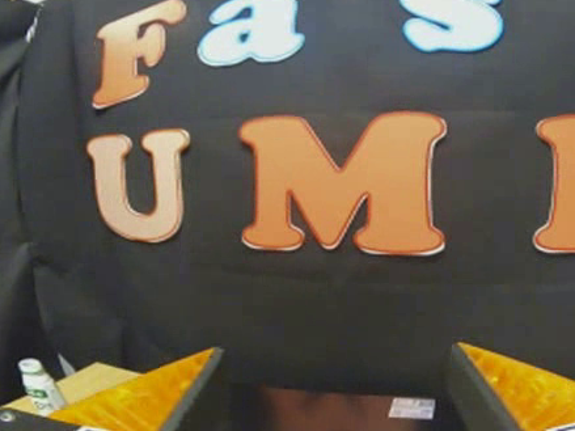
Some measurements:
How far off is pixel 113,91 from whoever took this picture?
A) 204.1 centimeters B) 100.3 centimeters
B) 100.3 centimeters

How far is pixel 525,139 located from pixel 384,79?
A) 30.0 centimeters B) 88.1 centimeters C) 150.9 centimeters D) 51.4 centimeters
A) 30.0 centimeters

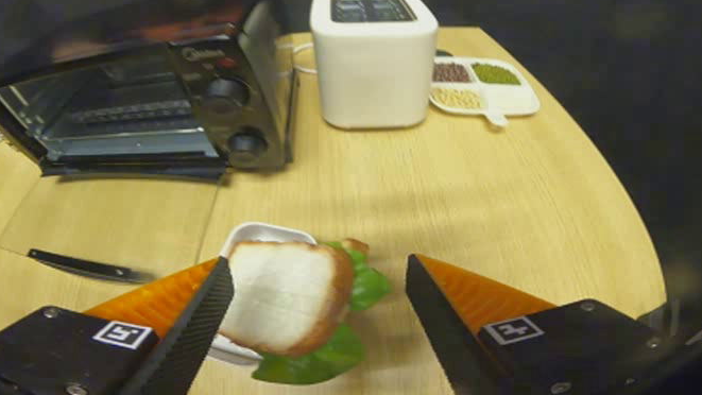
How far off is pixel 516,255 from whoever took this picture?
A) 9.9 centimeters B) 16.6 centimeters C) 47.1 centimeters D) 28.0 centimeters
D) 28.0 centimeters

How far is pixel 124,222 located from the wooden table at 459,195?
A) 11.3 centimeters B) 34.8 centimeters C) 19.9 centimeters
B) 34.8 centimeters

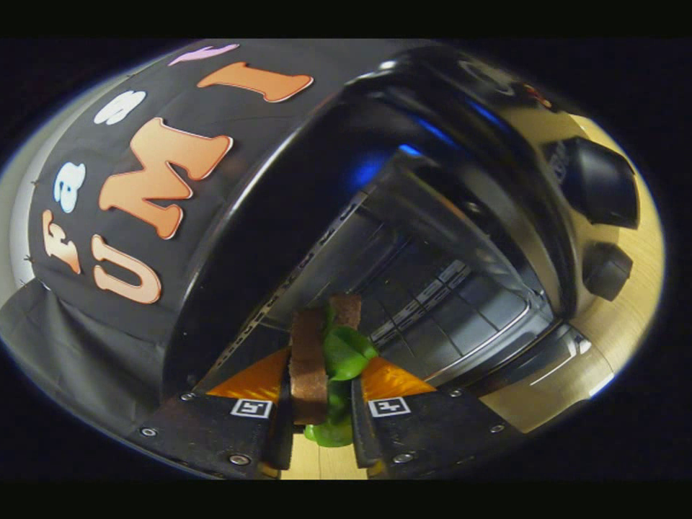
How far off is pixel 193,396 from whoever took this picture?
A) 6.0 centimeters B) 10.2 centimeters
A) 6.0 centimeters

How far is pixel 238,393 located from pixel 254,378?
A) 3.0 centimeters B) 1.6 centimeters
B) 1.6 centimeters

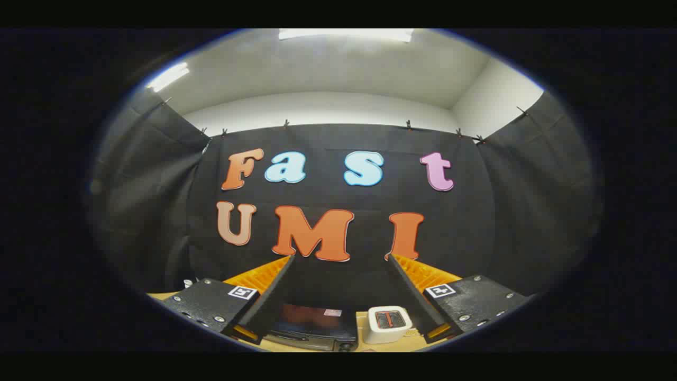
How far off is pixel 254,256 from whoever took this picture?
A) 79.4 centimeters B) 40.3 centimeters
A) 79.4 centimeters

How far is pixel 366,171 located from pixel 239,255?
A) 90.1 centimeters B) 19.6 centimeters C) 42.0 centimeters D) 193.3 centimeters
A) 90.1 centimeters

